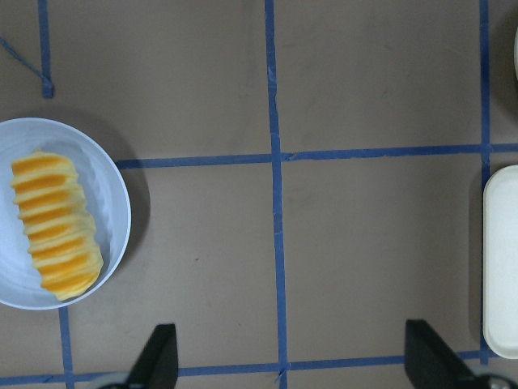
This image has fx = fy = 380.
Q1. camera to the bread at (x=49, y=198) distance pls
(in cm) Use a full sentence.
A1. In camera coordinates, the bread at (x=49, y=198) has a depth of 37.1 cm.

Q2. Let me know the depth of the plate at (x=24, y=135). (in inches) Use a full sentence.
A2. The range from the camera to the plate at (x=24, y=135) is 15.7 in.

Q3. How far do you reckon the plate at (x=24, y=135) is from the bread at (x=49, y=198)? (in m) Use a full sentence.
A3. Measured in 3D, the distance from the plate at (x=24, y=135) to the bread at (x=49, y=198) is 0.083 m.

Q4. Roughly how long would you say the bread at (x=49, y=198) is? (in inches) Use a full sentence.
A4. The estimate for the length of the bread at (x=49, y=198) is 6.0 in.

